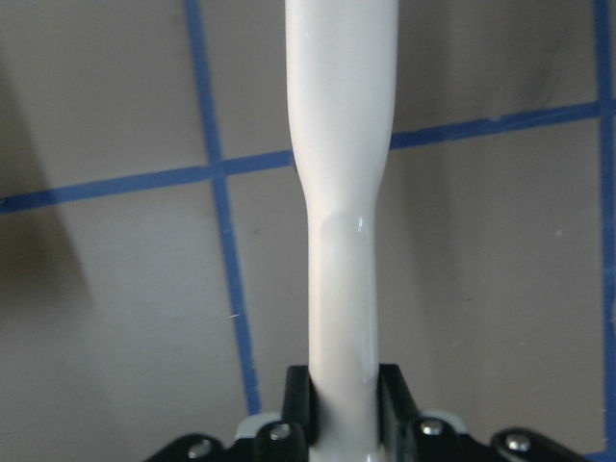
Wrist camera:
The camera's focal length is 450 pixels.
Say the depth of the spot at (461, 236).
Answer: About 289 millimeters.
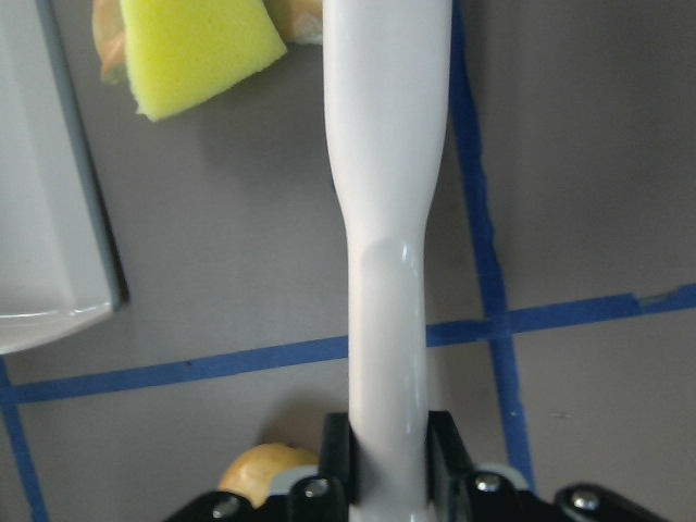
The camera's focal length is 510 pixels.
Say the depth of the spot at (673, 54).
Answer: About 186 millimeters.
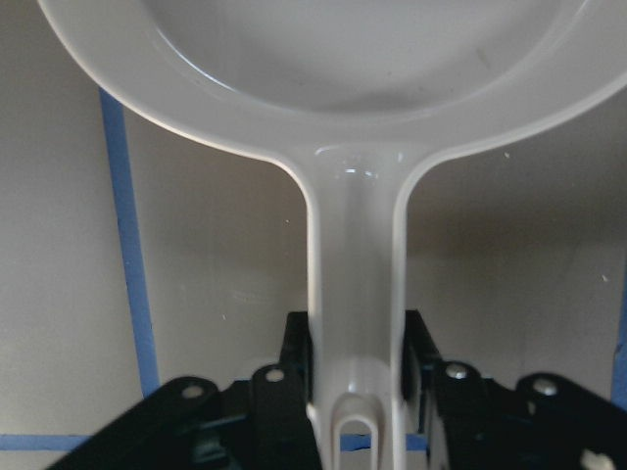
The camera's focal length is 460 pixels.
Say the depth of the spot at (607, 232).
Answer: About 210 millimeters.
